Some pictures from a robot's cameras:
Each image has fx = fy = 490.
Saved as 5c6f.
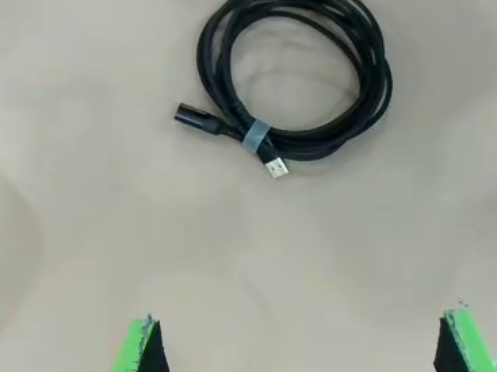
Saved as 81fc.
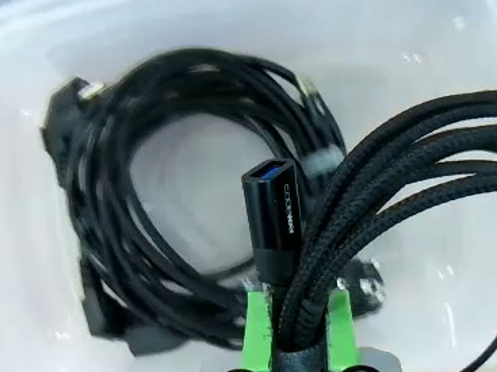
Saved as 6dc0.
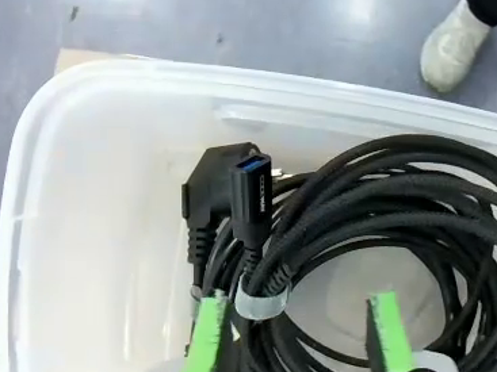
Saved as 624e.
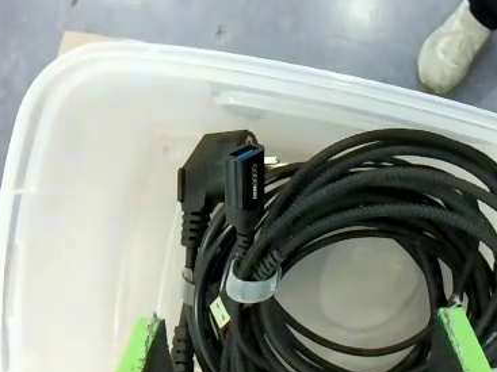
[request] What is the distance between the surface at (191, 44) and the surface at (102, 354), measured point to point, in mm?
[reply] 1031
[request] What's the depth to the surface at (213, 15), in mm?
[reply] 1188
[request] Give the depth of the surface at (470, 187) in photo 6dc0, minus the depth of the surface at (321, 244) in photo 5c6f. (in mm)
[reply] -135
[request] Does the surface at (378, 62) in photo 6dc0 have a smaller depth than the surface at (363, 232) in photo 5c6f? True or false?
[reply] False
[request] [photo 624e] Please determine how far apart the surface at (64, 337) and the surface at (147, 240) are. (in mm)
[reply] 77
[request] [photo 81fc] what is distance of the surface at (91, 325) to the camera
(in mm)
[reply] 270
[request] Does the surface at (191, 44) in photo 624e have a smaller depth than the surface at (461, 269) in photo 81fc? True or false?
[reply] False
